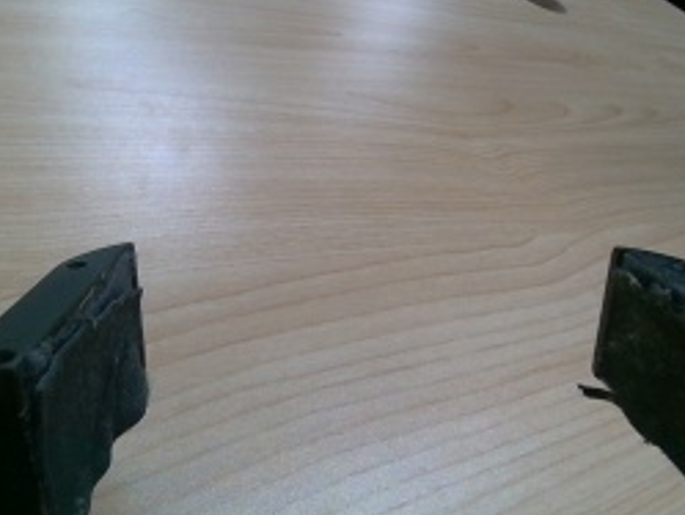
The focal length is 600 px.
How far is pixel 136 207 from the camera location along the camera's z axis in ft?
0.551

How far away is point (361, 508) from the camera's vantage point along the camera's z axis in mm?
126

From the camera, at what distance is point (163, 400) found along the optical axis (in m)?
0.128

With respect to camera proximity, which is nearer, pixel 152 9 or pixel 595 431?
pixel 595 431

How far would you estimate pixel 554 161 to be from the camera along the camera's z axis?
28.2cm

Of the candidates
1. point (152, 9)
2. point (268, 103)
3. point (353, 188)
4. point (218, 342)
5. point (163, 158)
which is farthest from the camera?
point (152, 9)

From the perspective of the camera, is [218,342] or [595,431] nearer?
[218,342]

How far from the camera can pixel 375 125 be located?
25.0cm

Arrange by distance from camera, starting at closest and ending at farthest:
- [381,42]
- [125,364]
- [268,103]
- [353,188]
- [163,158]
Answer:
[125,364], [163,158], [353,188], [268,103], [381,42]

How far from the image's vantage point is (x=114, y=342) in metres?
0.084

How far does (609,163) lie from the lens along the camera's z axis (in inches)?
11.87

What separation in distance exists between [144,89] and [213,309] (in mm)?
104

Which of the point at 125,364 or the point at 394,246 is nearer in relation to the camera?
the point at 125,364

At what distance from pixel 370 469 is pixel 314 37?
0.225 meters

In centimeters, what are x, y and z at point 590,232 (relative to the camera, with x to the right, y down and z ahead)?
(9.9, -1.0, 24.5)

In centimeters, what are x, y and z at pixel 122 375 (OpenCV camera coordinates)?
(-3.3, 1.8, 8.8)

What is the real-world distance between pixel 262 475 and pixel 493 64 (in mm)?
292

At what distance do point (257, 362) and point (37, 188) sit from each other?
79mm

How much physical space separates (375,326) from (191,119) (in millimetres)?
101

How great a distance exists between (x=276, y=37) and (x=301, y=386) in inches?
7.60

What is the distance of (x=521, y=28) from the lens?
416 mm

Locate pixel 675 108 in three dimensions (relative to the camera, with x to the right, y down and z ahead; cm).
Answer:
(21.6, -9.6, 40.0)

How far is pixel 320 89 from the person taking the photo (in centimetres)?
25.7
